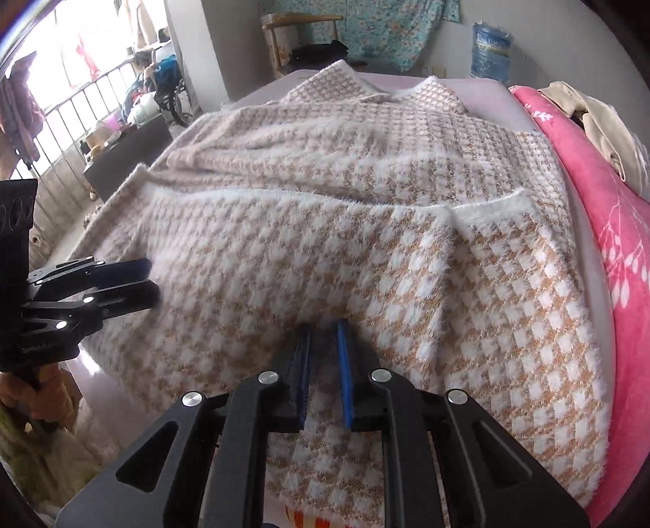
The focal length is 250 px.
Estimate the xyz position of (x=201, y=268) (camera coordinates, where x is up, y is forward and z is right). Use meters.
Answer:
(0.000, 0.128, -0.067)

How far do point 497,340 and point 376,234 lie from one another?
0.083 meters

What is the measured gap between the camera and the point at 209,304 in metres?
0.118

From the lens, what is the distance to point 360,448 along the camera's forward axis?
0.280 feet

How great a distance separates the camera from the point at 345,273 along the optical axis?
12.0 centimetres

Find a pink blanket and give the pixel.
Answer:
(609, 211)

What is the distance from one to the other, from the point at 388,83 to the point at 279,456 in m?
0.595

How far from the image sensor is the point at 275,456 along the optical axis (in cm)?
8.6

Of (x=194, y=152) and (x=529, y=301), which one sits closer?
(x=529, y=301)

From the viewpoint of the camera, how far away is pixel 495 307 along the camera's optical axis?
0.342 ft

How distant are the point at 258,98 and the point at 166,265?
435 millimetres

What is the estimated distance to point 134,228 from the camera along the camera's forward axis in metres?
0.188

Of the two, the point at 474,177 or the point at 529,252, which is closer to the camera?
the point at 529,252

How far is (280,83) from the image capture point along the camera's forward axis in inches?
18.46

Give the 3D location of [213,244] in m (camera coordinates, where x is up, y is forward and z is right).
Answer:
(0.014, 0.135, -0.063)

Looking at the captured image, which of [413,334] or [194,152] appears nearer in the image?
[413,334]

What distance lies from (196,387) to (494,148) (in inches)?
11.19

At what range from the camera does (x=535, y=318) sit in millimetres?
91
